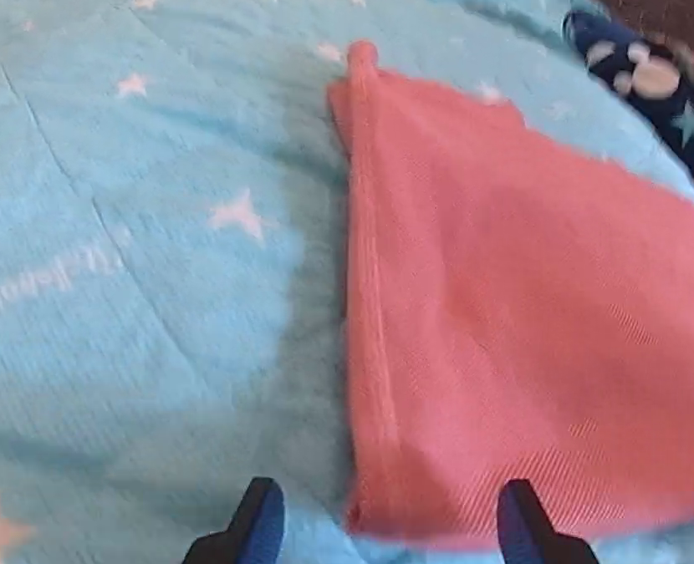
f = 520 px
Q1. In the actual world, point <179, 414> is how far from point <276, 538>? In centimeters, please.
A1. Around 4.6 cm.

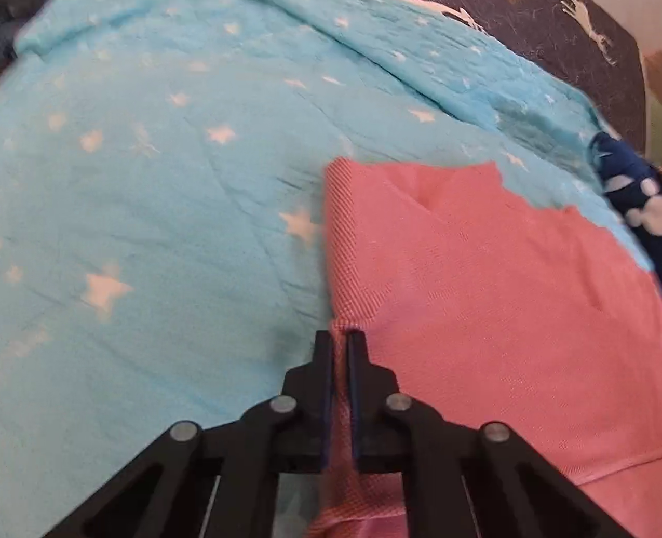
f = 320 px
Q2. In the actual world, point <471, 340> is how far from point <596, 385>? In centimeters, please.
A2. Around 10.8 cm.

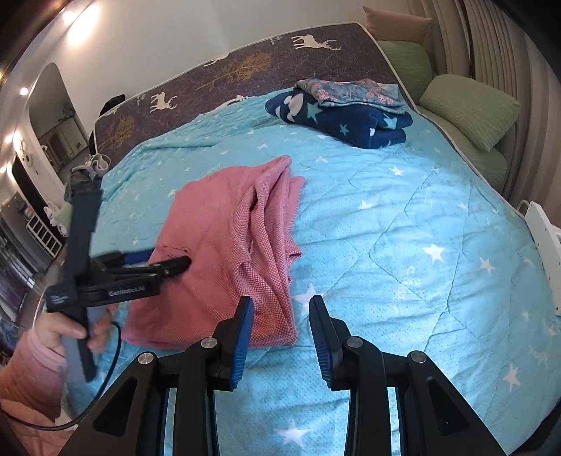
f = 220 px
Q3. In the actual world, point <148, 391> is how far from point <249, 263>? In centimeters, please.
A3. Around 12.8 cm.

